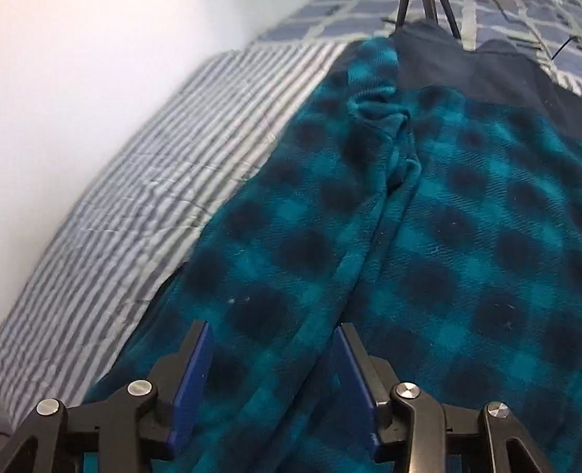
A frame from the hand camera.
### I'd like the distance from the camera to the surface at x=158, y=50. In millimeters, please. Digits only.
469

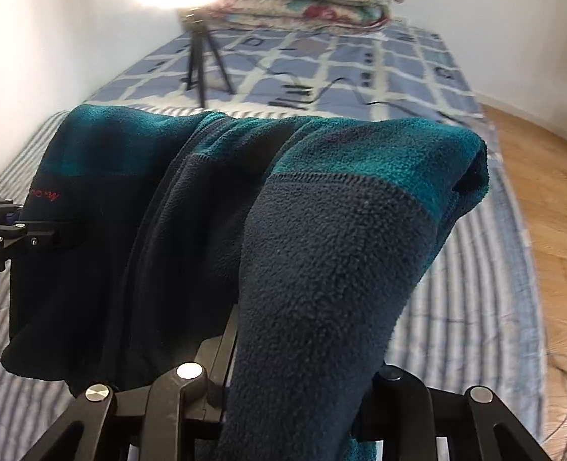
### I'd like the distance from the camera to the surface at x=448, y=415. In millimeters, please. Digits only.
61

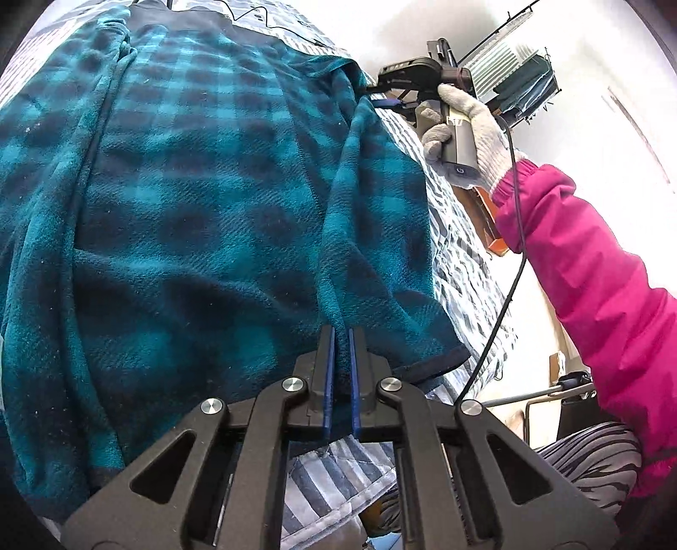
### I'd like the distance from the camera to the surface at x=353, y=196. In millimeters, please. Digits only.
197

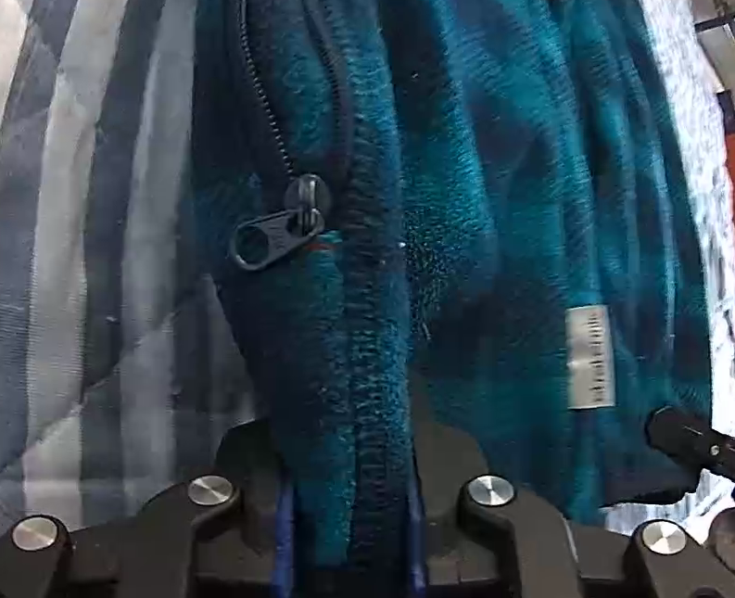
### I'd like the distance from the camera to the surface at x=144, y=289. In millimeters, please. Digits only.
121

